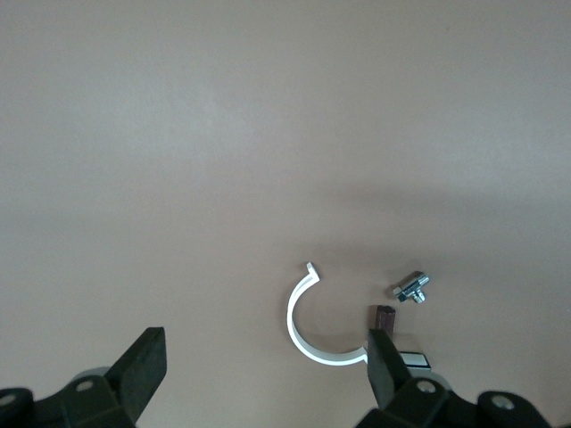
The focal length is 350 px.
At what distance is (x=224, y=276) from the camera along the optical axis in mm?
570

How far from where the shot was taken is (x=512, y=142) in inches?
20.43

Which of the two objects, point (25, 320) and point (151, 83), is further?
point (25, 320)

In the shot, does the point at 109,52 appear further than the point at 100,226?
No

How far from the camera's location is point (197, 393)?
0.61 meters

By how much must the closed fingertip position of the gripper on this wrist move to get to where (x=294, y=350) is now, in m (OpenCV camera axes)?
(0.021, 0.165, 0.425)

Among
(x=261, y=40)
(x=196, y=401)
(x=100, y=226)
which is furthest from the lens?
(x=196, y=401)

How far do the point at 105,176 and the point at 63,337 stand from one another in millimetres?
297

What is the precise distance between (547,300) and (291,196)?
453mm

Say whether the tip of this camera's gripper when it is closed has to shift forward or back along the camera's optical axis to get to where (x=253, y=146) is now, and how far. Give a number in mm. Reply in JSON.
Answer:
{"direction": "forward", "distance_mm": 367}

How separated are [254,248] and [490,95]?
42.5cm

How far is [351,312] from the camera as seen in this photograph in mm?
574

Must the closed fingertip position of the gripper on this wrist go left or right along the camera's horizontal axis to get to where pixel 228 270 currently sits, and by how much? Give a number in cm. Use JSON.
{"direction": "left", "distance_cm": 8.7}

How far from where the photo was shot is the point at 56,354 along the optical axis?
604mm

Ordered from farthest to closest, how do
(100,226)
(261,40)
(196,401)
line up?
(196,401) → (100,226) → (261,40)

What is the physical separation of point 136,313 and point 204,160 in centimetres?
28.7

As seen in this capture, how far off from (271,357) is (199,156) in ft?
1.17

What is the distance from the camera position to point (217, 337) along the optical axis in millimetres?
589

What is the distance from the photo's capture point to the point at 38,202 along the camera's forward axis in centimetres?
55.6

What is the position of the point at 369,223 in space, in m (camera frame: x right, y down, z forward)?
(0.129, 0.009, 0.547)

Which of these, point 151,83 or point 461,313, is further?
point 461,313

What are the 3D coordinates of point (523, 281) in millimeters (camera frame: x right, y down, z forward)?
(382, 103, 556)

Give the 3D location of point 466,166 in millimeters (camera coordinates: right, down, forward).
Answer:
(273, -79, 527)

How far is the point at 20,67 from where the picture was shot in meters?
0.52

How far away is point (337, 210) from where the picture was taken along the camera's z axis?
545 millimetres

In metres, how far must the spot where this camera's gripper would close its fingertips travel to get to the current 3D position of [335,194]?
0.40

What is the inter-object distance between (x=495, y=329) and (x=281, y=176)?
0.44 metres
